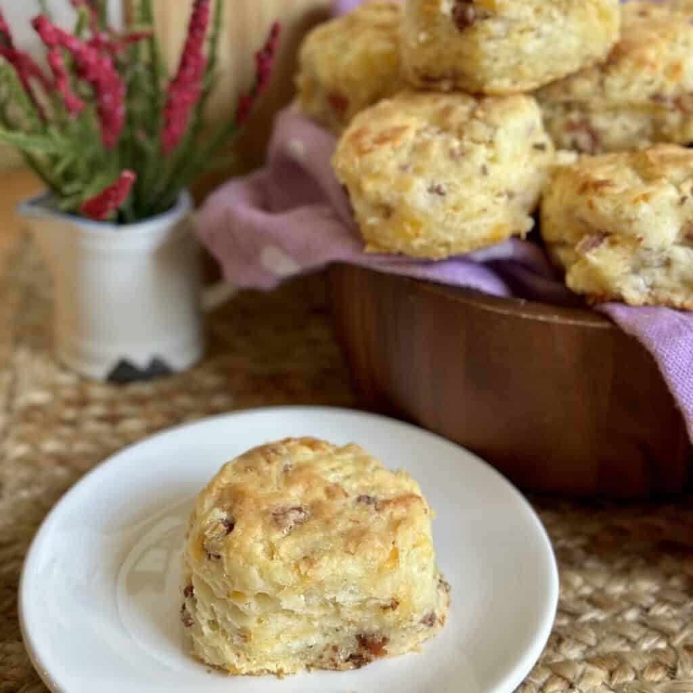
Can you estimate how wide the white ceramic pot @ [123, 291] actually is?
8.7 cm
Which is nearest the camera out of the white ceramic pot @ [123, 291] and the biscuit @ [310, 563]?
The biscuit
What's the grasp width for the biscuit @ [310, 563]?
6.5 cm
